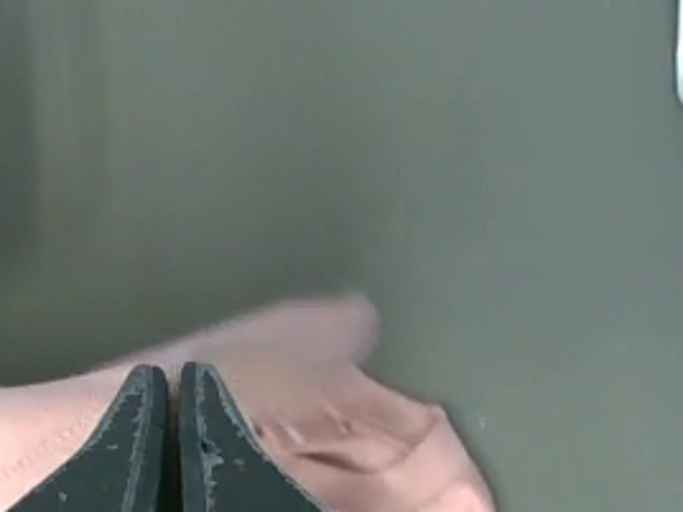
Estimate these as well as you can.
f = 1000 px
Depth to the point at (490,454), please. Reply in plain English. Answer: 0.482 m, roughly.
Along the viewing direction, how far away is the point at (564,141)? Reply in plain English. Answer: Looks like 0.494 m.
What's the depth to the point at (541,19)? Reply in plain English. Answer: Estimated at 0.507 m.
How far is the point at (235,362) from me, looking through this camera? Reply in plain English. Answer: About 0.492 m.
